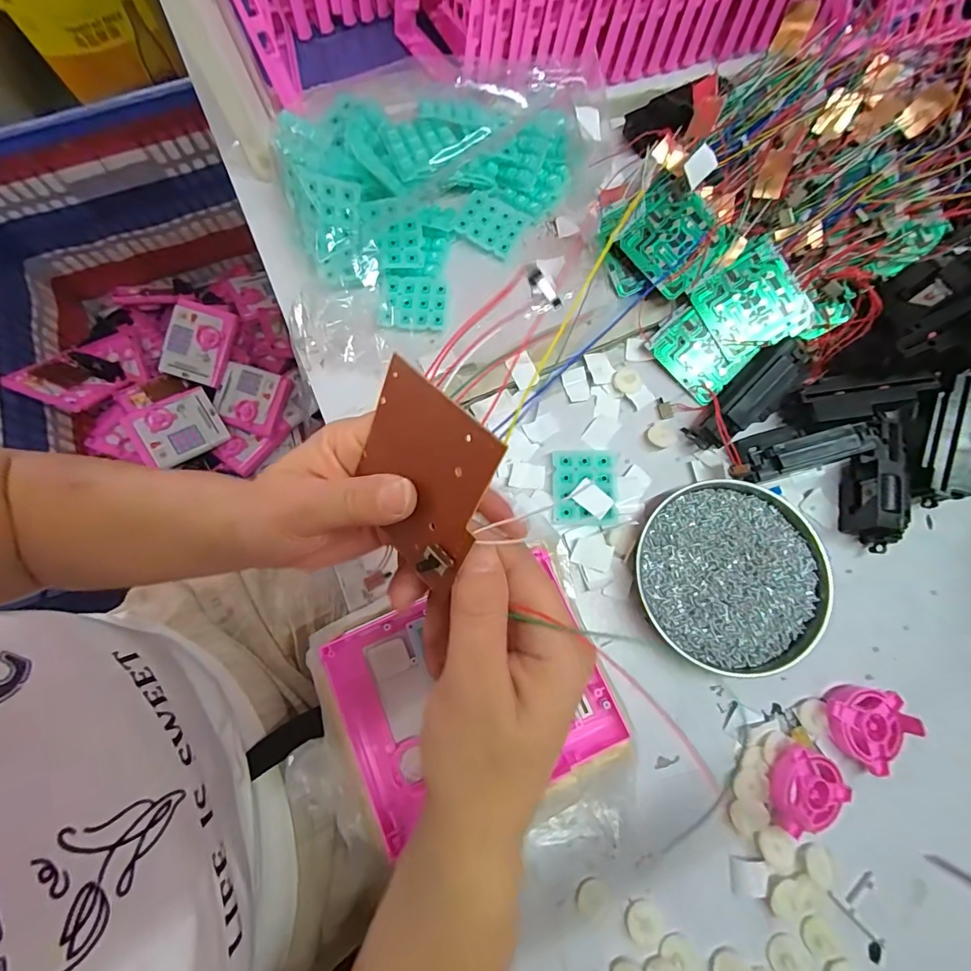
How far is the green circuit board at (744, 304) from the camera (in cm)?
37.2
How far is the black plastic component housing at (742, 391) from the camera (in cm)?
36.1
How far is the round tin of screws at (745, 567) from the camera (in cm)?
34.0
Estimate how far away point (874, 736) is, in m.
0.31
